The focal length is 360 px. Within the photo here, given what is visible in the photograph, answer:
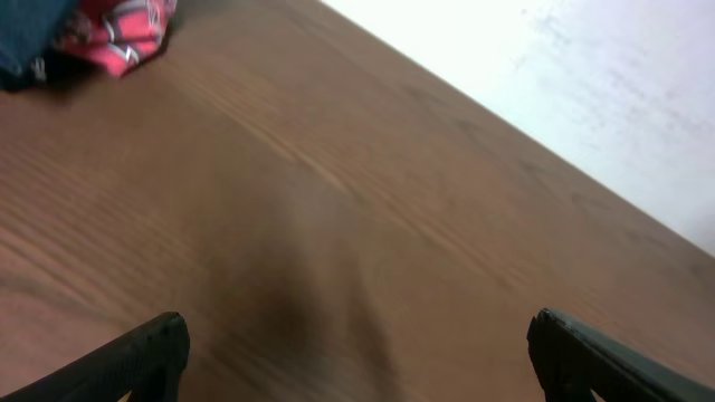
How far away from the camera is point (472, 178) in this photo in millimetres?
444

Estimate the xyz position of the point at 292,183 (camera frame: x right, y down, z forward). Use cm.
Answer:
(-5.9, -1.6, 31.1)

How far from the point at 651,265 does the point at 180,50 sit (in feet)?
2.168

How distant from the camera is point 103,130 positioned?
0.863ft

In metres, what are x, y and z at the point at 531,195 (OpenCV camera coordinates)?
(0.228, -0.008, 0.483)

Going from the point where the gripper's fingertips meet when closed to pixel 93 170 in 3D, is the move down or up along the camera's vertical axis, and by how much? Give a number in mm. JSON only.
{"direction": "up", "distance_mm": 55}

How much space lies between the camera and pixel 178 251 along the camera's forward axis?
23.2 cm

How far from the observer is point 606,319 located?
387mm

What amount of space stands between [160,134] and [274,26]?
0.253 meters

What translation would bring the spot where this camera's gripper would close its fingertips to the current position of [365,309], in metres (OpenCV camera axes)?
(0.005, 0.046, 0.171)

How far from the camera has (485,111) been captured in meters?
0.590

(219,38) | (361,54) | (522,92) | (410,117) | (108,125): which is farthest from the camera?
(522,92)

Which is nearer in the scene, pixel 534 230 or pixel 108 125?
pixel 108 125

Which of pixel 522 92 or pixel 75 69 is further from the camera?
pixel 522 92

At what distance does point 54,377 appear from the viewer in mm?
61

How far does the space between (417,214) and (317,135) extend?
0.417ft

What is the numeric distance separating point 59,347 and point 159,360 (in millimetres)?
144

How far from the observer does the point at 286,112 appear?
36.7 cm

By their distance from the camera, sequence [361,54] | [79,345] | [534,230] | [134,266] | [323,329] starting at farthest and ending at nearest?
[361,54] > [534,230] > [323,329] > [134,266] > [79,345]

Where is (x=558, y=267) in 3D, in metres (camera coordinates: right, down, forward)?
(0.224, 0.074, 0.409)

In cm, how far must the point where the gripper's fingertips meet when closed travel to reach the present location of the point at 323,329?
15.8

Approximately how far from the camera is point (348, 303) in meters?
0.263

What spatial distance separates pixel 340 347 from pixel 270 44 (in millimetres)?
357

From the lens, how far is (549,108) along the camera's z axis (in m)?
0.572

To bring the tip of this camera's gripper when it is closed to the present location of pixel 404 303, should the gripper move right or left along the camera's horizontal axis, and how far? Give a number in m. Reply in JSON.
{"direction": "right", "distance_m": 0.036}

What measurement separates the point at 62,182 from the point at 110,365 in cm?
21.8
